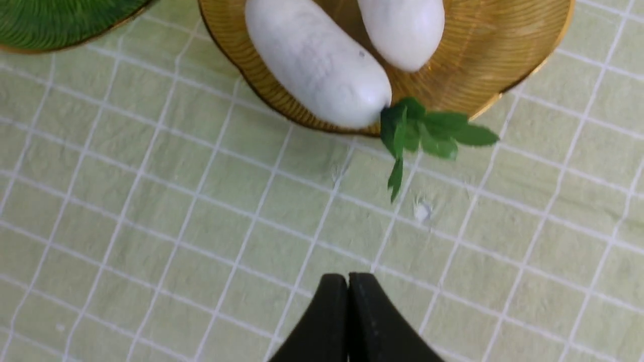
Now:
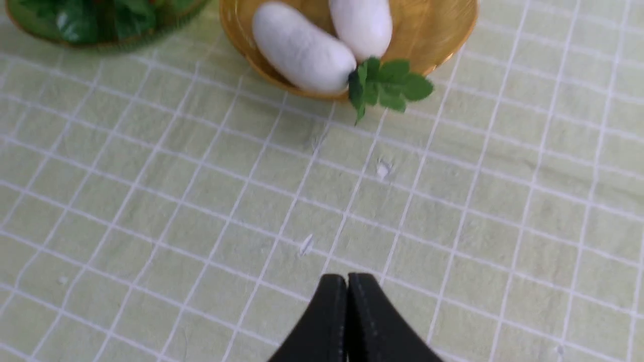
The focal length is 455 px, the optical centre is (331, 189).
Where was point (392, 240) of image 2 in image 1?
[429, 300]
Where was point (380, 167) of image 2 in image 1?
[419, 207]
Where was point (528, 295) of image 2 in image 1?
out of view
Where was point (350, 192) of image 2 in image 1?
[381, 240]
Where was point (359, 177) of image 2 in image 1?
[392, 219]
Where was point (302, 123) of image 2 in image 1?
[320, 142]
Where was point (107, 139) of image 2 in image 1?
[78, 156]
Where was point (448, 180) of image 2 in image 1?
[505, 229]
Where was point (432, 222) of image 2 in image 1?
[479, 284]
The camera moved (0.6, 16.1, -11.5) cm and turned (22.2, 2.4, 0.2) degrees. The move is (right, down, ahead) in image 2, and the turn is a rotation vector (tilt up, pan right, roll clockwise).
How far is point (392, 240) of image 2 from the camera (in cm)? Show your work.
In image 1: (429, 300)
Lens distortion: small
With the camera's turn undone = (429, 300) rotated by (-22.2, -2.4, -0.2) degrees = (427, 516)
Disparity in y = 516 - 240 = 276 px
Pixels from centre = 516 - 189 = 327 px
Depth = (focal length * move down - pixels from centre * move ahead) / disparity = (455 * 16.1 - 327 * (-11.5)) / 276 = (7325.5 - (-3760.5)) / 276 = 11086 / 276 = 40.2 cm
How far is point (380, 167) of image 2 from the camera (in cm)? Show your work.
In image 1: (419, 207)
Lens distortion: small
With the camera's turn undone = (419, 207) rotated by (-22.2, -2.4, -0.2) degrees = (407, 395)
Disparity in y = 395 - 167 = 228 px
Pixels from centre = 395 - 189 = 206 px
Depth = (focal length * move down - pixels from centre * move ahead) / disparity = (455 * 16.1 - 206 * (-11.5)) / 228 = (7325.5 - (-2369)) / 228 = 9694.5 / 228 = 42.5 cm
